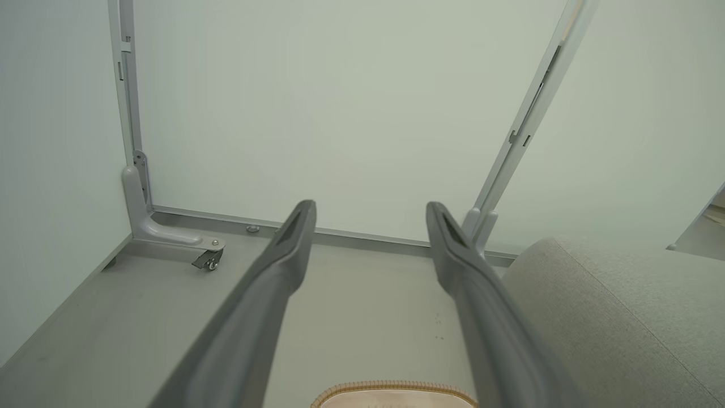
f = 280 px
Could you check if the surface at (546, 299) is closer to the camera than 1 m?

yes

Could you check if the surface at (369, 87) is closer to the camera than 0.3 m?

no

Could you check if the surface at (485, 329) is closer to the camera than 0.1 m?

yes

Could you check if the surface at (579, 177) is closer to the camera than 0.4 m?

no

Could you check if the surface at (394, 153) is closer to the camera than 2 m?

yes

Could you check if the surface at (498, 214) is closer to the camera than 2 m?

yes

